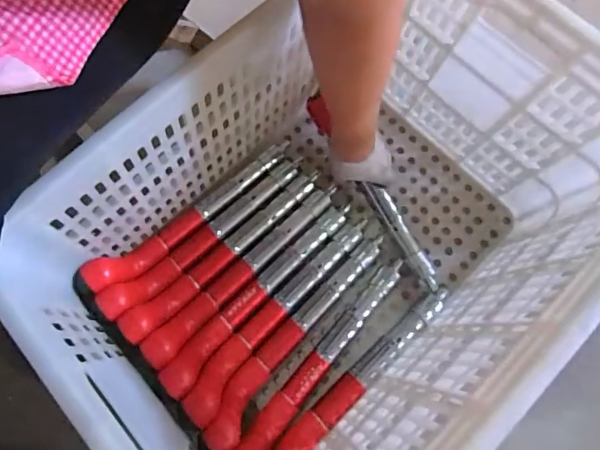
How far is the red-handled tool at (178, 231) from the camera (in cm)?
62.6
